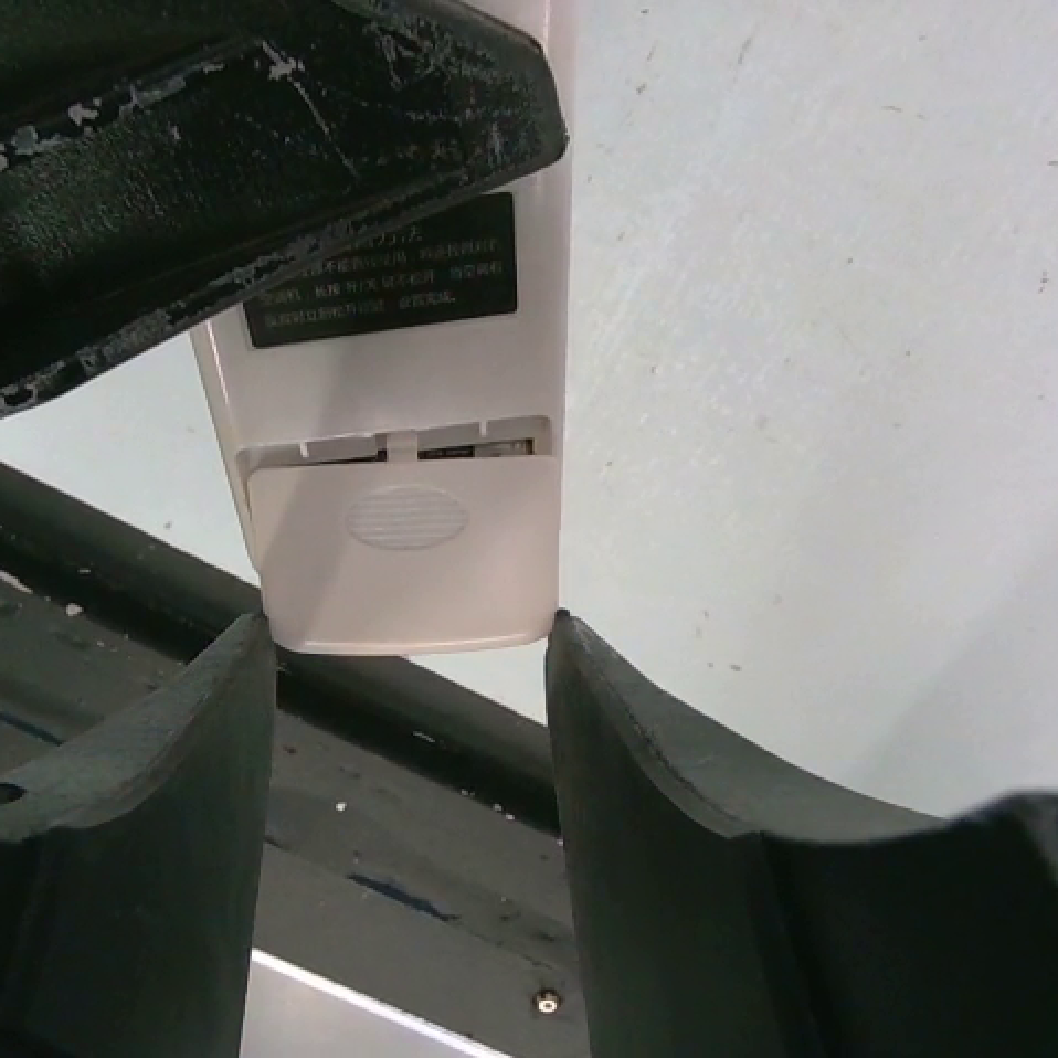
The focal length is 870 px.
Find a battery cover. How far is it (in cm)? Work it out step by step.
Pixel: (405, 542)
Opposite edges: (257, 563), (555, 551)
Size in the image = √((555 - 257)² + (563 - 551)²) = 298 px
Actual size ≈ 4.9 cm
Distance from the camera = focal length · actual size / size in the image = 870 · 4.9 / 298 = 14.3 cm
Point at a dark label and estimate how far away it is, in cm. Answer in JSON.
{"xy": [389, 281], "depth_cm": 11.7}
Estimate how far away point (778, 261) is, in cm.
26.0
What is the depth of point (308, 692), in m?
0.336
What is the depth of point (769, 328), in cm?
26.7
